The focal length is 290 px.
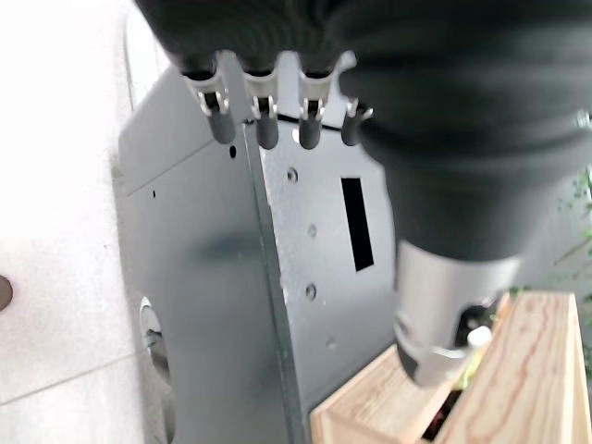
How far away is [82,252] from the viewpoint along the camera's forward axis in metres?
0.454

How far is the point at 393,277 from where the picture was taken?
30.4 centimetres

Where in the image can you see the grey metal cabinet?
[241,278]

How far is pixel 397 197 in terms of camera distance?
66 mm

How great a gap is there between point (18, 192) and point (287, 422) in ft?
1.609

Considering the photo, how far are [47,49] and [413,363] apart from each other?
67.6 cm

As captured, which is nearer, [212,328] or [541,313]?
[212,328]

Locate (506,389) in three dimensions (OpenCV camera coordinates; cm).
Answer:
(12.9, 9.5, 18.3)

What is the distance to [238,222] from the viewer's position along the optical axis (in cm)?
22.3

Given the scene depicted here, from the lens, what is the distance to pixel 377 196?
304 millimetres

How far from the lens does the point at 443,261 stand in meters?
0.066

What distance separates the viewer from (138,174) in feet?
1.279

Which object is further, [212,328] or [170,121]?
[170,121]

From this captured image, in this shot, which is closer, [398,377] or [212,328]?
[398,377]

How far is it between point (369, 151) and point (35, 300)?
529 millimetres

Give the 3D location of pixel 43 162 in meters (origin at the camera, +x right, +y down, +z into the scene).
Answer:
(-0.394, -0.117, 0.438)

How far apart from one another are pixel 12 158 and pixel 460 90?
58.4 centimetres

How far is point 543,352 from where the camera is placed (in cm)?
21.8
